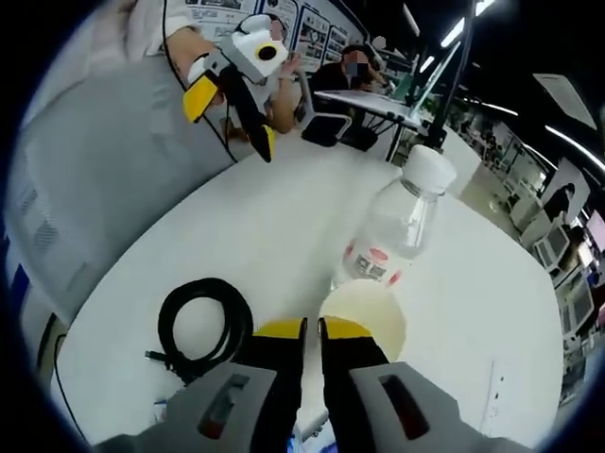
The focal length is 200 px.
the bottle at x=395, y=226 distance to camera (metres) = 0.125
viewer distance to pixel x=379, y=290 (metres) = 0.145
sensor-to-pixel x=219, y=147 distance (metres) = 0.364
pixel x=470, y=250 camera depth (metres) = 0.330
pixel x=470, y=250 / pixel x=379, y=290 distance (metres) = 0.342
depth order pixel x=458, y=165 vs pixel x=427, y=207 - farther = pixel x=458, y=165
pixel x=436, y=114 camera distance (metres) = 0.424
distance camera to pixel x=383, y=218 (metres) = 0.129
